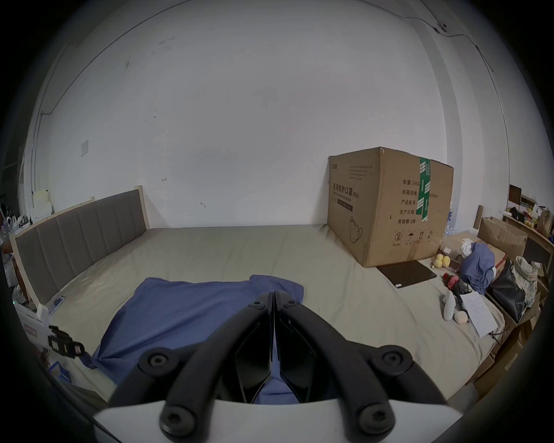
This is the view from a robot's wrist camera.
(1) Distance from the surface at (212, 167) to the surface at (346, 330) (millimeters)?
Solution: roughly 1173 millimeters
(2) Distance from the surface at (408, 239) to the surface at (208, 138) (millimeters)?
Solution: roughly 1337 millimeters
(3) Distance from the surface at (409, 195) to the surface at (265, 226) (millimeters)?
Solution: roughly 904 millimeters
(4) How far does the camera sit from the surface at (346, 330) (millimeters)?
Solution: roughly 349 millimeters
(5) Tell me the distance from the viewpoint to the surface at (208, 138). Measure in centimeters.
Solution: roughly 100.0 centimeters
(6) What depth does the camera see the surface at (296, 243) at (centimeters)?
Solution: roughly 87.7 centimeters
